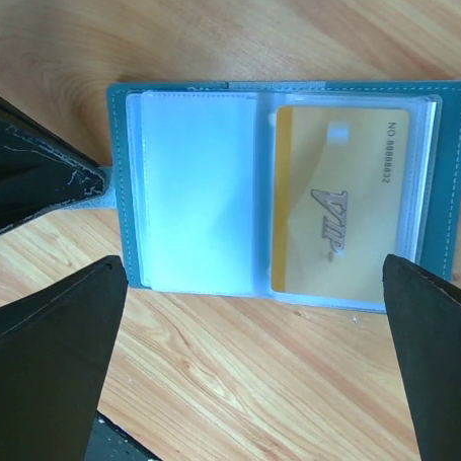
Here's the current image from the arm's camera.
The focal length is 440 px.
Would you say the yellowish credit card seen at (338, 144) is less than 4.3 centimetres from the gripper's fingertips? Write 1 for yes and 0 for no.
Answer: 0
